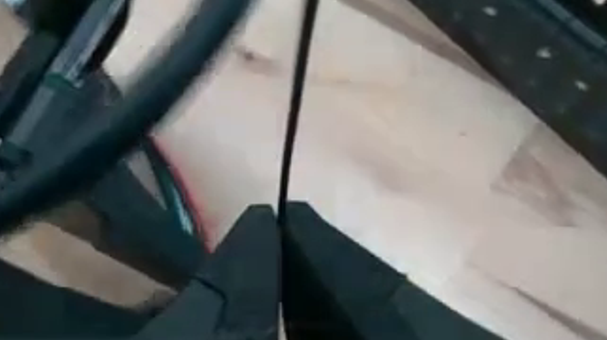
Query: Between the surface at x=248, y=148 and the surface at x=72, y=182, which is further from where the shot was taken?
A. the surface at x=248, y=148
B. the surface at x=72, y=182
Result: A.
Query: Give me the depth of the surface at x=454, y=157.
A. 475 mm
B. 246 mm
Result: B.
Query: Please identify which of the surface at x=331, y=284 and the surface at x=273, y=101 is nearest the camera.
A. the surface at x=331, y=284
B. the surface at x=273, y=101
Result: A.
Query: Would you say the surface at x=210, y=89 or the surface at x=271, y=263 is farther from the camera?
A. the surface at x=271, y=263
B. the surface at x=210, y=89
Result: B.
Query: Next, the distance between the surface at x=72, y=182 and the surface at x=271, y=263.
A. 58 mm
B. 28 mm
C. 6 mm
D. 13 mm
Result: B.
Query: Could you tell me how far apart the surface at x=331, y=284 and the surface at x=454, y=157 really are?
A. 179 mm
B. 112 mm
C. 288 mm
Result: A.
